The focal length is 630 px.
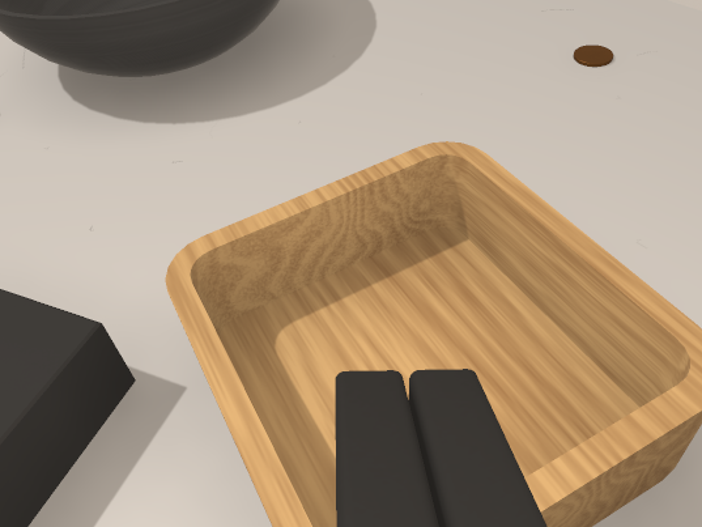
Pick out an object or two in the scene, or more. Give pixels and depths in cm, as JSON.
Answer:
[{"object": "tray", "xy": [439, 301], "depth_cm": 21.6}, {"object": "coin", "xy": [592, 55], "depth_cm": 31.6}]

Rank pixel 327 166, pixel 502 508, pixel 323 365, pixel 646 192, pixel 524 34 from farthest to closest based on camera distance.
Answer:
pixel 524 34 → pixel 327 166 → pixel 646 192 → pixel 323 365 → pixel 502 508

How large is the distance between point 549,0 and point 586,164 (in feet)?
0.495

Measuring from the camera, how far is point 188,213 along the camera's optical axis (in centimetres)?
26.3

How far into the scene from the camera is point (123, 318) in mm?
227

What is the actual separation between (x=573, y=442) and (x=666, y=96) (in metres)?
0.188

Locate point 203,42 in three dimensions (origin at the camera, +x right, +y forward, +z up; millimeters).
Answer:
(-71, 303, 107)

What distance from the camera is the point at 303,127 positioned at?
0.299m

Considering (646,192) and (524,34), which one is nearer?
(646,192)

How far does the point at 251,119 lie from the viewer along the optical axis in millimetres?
307

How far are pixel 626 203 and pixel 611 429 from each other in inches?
5.03

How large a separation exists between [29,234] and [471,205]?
181 millimetres

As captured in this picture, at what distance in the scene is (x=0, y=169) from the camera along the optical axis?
0.297 m

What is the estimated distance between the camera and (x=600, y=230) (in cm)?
23.7

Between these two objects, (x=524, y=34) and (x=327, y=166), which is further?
(x=524, y=34)

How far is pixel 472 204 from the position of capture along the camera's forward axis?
0.727 feet

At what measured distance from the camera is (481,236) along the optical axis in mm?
225

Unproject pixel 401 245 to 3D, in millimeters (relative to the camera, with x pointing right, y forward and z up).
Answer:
(19, 236, 7)
